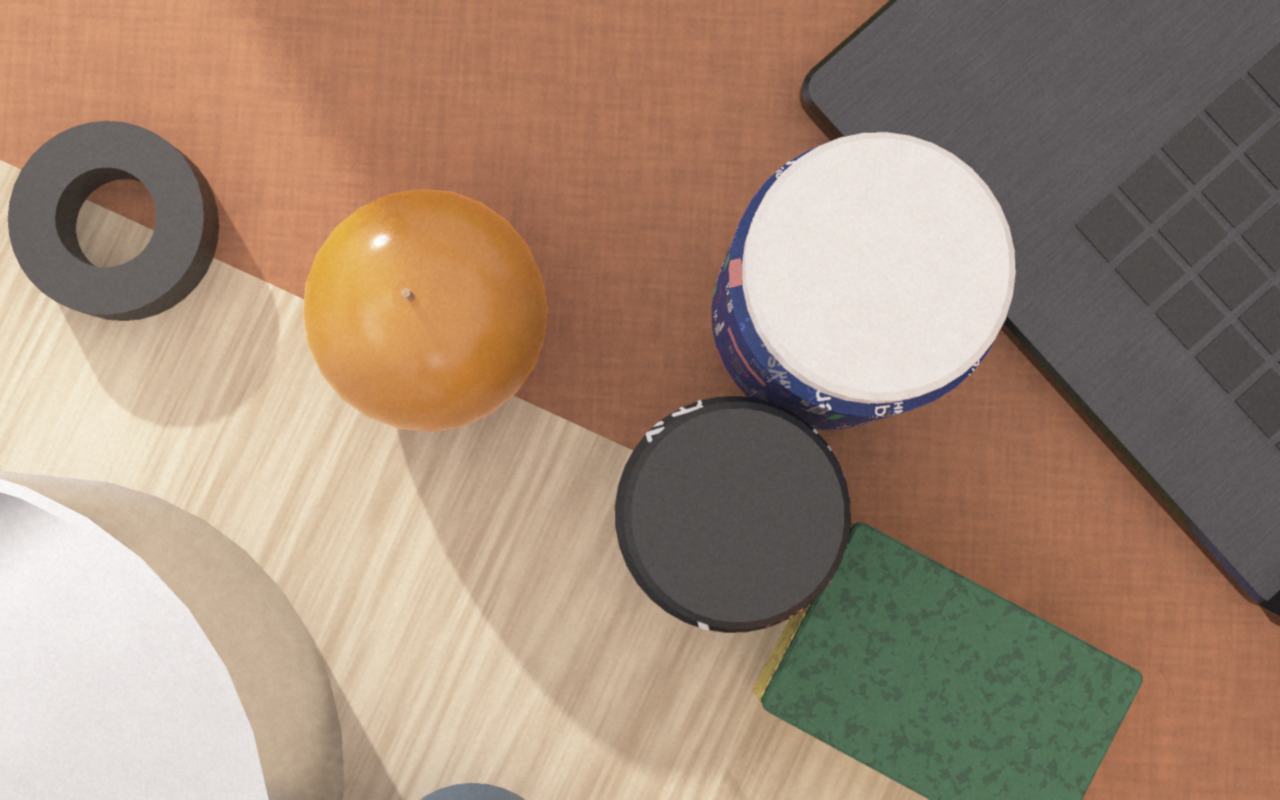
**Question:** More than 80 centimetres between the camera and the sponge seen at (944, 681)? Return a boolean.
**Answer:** False

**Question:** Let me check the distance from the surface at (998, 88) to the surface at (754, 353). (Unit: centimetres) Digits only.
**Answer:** 15.4

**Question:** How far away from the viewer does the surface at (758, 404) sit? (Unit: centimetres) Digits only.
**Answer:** 41.4

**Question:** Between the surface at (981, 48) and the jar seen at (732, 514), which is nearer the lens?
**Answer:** jar seen at (732, 514)

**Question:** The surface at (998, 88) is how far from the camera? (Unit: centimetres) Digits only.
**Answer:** 50.6

